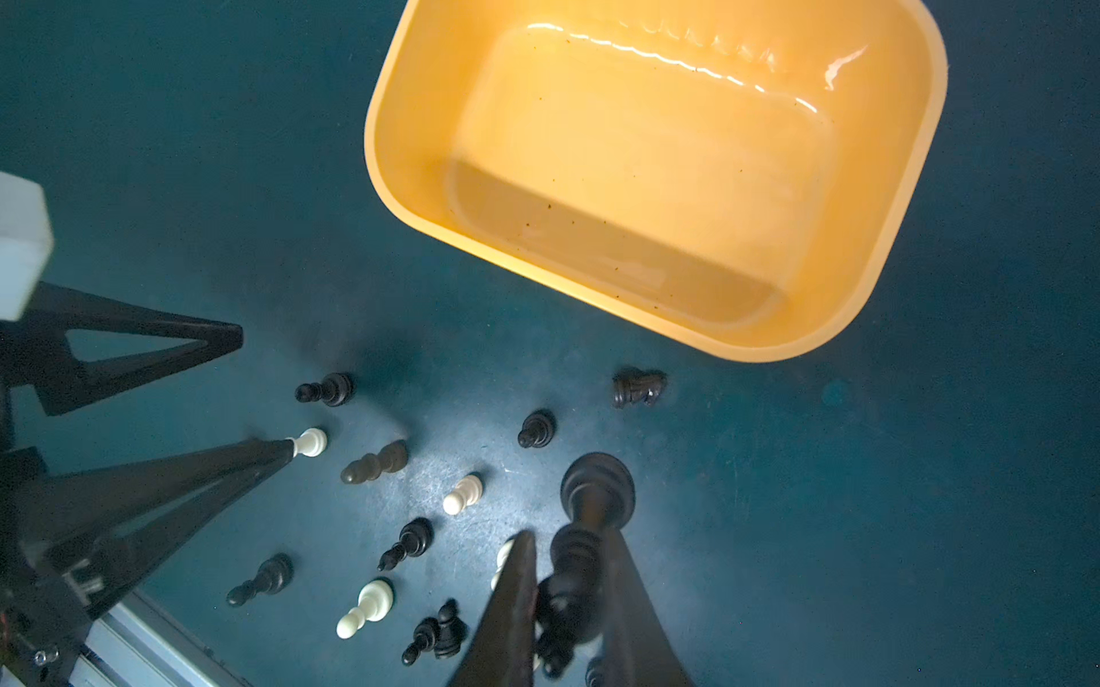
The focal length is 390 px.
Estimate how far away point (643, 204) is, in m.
0.239
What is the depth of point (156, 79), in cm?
31.7
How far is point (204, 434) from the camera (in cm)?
28.8
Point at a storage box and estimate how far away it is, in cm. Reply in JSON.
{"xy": [381, 149], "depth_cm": 19.9}
